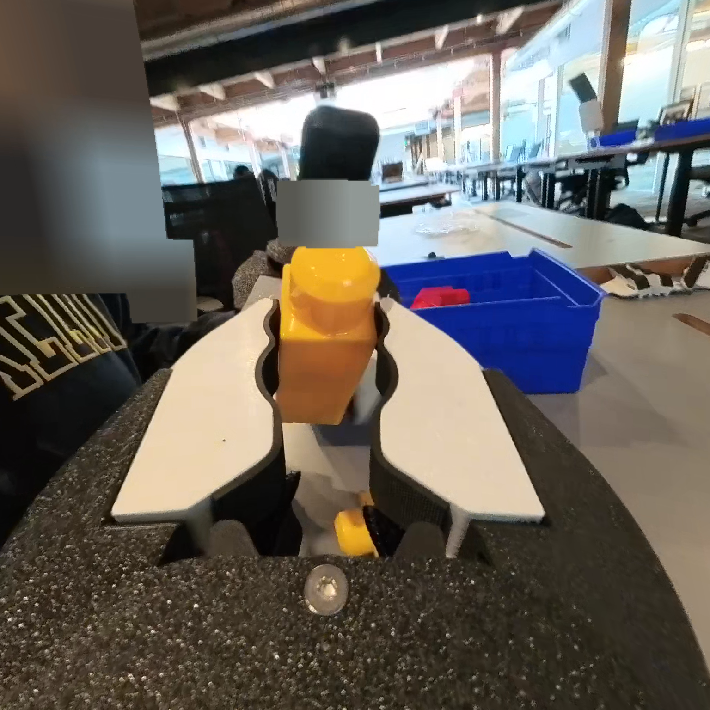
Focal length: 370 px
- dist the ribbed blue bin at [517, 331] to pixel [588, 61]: 6534 millimetres
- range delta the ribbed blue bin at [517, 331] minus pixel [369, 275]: 247 millimetres
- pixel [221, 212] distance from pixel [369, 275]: 1441 millimetres
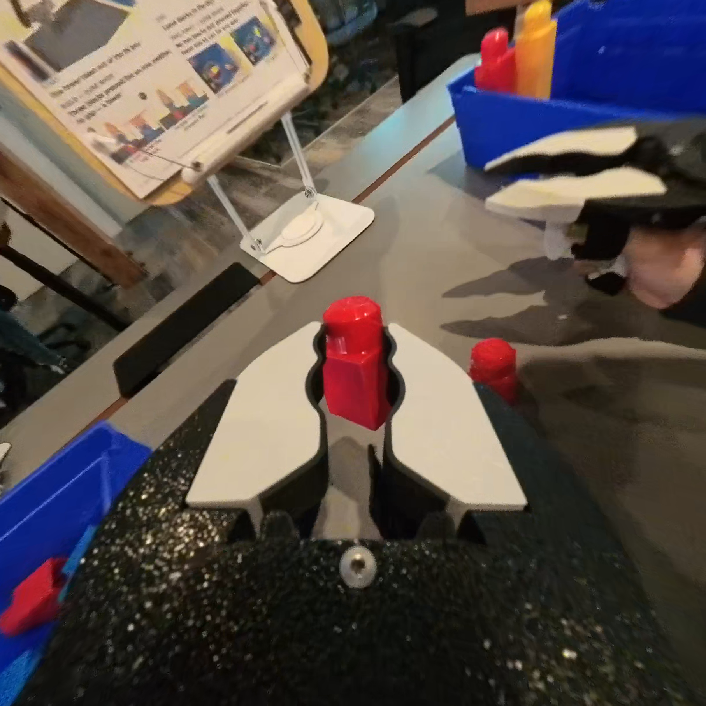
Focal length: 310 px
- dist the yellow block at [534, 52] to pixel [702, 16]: 152 millimetres
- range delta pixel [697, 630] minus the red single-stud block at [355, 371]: 21 millimetres
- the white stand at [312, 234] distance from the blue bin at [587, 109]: 345 millimetres
